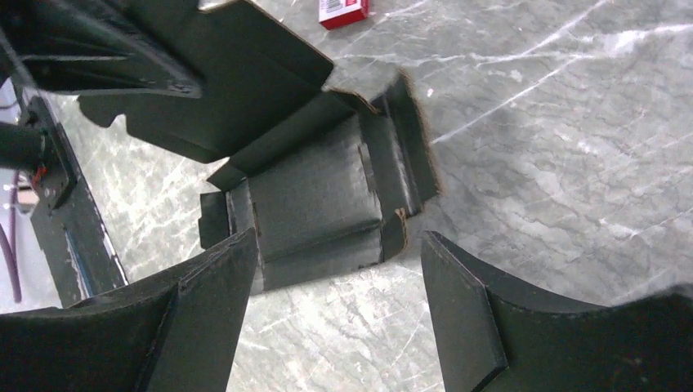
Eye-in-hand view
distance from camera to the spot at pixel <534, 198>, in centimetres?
20.6

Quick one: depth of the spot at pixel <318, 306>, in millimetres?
267

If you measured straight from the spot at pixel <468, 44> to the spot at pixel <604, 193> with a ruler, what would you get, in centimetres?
12.4

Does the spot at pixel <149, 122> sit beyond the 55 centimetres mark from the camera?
no

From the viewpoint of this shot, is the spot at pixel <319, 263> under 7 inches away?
no

